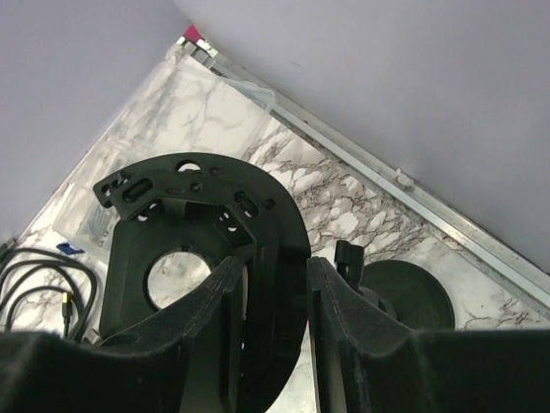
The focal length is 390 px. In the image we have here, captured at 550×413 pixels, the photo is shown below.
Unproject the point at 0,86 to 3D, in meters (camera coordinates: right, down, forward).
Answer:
(-0.317, -0.139, 0.463)

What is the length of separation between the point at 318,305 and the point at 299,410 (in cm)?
32.4

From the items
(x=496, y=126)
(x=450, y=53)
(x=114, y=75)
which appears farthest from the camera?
(x=114, y=75)

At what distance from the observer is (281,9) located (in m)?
0.307

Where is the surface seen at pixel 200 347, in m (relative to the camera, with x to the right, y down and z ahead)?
(-0.014, 0.026, 0.072)

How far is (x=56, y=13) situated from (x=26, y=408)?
1.771 ft

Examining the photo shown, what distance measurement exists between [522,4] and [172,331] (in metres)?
0.173

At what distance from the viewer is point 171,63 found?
1.858 feet

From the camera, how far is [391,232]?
1.258ft

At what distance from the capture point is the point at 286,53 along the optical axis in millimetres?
387

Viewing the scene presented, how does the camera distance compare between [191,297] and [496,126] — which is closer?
[191,297]

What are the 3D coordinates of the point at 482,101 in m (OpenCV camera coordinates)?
(0.121, -0.061, 0.220)

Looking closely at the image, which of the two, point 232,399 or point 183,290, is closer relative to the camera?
point 232,399

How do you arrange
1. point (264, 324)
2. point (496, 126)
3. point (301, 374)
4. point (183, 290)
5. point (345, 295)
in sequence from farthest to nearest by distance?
1. point (183, 290)
2. point (301, 374)
3. point (496, 126)
4. point (264, 324)
5. point (345, 295)

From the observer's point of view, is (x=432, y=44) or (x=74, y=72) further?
(x=74, y=72)

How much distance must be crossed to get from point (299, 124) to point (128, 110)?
26.6cm

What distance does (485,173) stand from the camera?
0.291m

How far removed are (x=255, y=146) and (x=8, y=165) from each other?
1.084 feet

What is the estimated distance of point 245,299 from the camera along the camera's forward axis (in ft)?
0.433

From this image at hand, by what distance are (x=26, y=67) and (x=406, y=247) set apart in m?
0.478

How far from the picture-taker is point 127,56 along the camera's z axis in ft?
1.791

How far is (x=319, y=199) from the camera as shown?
42.2cm

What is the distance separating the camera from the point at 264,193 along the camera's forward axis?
0.162m
